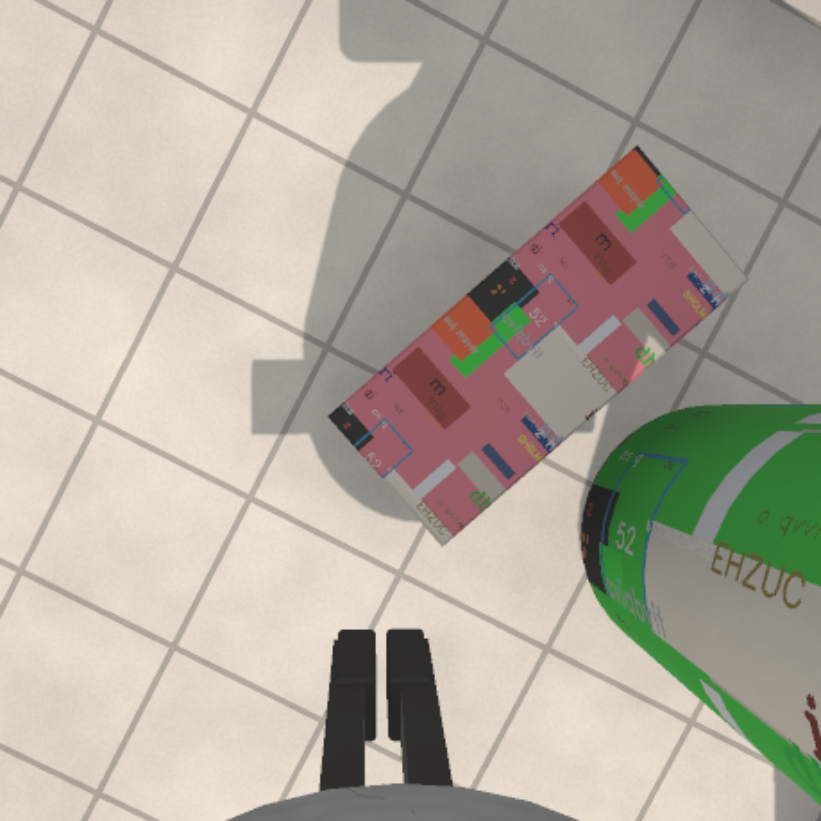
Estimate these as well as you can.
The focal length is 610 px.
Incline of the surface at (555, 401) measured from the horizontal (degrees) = 0
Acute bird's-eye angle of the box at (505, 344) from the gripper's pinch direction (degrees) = 41
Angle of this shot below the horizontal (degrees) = 86
